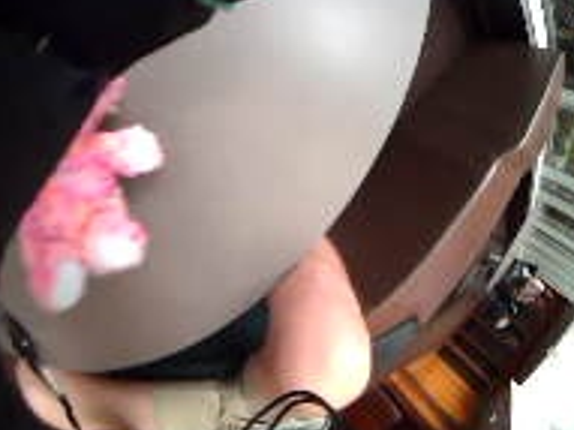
Say how much deeper point (470, 323) sits than point (154, 323). Answer in cm. Format: JSON
Answer:
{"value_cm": 335.8}
Say how much deeper point (506, 193) sits than point (317, 224). Answer in cm. Format: JSON
Answer:
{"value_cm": 34.7}
Say how much deeper point (256, 287) sits than point (377, 67). Answer in cm. Format: JSON
Answer:
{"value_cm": 7.8}
How far is point (470, 323) to point (196, 320) (cm)? Format: JSON
Answer:
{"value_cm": 557.6}
In this picture, how far from the camera is point (196, 320) (cm)? Format: JSON
Answer:
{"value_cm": 23.9}
If you stretched a string from point (154, 323) straight to point (506, 193), how long would it be (cm)? Format: JSON
Answer:
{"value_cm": 100.9}
Estimate the distance that separates point (377, 67) and point (317, 224). Answer in cm. Format: JSON
Answer:
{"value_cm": 16.3}
